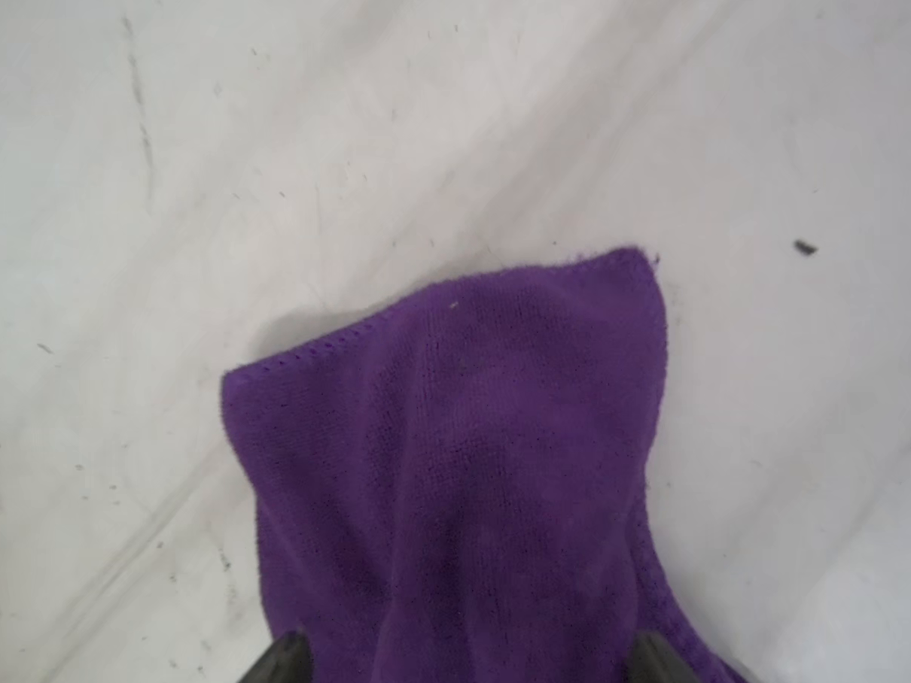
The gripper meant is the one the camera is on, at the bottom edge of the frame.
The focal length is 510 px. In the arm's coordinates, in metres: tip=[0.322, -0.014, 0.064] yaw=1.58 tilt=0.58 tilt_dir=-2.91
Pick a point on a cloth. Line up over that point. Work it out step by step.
Cloth: at (469, 508)
Spot straight below the gripper: (497, 585)
Offset right in the picture: about -0.003 m
Offset up in the picture: about 0.025 m
Picture right, in the arm's axes = (cos(yaw), sin(yaw)) = (cos(1.58), sin(1.58)) = (-0.009, 1.000)
Picture up, in the arm's axes = (-sin(yaw), cos(yaw)) = (-1.000, -0.009)
Move = offset right * picture right + offset up * picture up = -0.003 * (-0.009, 1.000) + 0.025 * (-1.000, -0.009) = (-0.025, -0.003) m
Target = tip + move = (0.322, -0.014) + (-0.025, -0.003) = (0.297, -0.017) m
Length of the move = sqrt((-0.025)^2 + (-0.003)^2) = 0.025 m
Lined up to begin with (within 0.02 m)? 0.025 >= 0.02, so no
